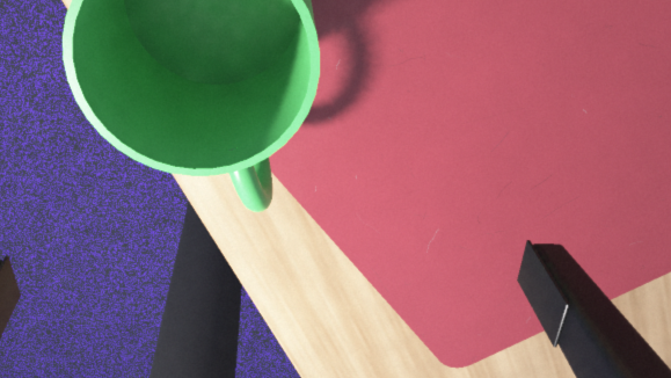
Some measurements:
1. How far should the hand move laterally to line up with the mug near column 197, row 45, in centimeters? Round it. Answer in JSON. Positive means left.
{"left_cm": 3}
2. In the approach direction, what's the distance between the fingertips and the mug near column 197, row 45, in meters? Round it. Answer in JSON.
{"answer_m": 0.16}
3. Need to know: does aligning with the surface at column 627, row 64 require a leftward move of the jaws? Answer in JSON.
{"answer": false}
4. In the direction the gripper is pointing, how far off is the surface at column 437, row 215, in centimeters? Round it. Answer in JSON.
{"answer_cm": 16}
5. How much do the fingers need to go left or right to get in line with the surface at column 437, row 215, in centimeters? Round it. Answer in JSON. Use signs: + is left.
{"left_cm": -9}
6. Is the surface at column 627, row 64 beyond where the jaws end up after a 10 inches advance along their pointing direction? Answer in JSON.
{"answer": false}
